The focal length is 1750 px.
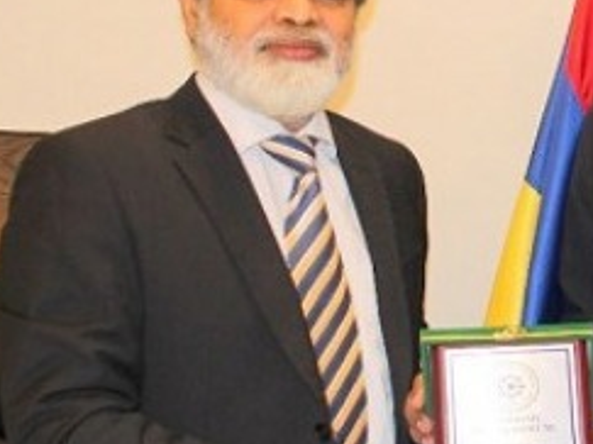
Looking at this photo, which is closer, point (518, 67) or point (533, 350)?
point (533, 350)

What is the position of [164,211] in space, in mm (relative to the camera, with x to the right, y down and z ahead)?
(-161, -13, 2153)

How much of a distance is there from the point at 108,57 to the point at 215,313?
134cm

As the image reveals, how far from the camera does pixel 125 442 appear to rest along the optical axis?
6.65ft

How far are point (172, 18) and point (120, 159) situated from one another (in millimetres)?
1221

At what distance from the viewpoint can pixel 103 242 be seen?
6.92ft

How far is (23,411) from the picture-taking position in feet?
6.91

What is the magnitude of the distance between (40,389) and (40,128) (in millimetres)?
1363

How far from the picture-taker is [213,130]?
89.2 inches

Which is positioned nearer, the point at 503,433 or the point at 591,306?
the point at 503,433

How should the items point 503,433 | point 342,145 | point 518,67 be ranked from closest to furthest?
point 503,433 → point 342,145 → point 518,67

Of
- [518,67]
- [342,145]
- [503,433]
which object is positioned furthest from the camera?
[518,67]

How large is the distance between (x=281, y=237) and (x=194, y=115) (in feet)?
0.66

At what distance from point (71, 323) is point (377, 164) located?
1.83ft

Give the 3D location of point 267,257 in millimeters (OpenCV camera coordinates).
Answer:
(-36, 43, 2154)

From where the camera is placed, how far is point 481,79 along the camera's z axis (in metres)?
3.29

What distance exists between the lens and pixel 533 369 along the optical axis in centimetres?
206

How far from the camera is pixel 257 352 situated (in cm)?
213

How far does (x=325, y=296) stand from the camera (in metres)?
2.21

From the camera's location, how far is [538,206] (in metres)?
2.76

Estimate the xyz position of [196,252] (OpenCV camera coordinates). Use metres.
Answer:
(-0.12, 0.04, 2.14)

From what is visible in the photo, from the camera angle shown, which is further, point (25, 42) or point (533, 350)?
point (25, 42)

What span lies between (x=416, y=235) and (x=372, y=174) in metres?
0.12
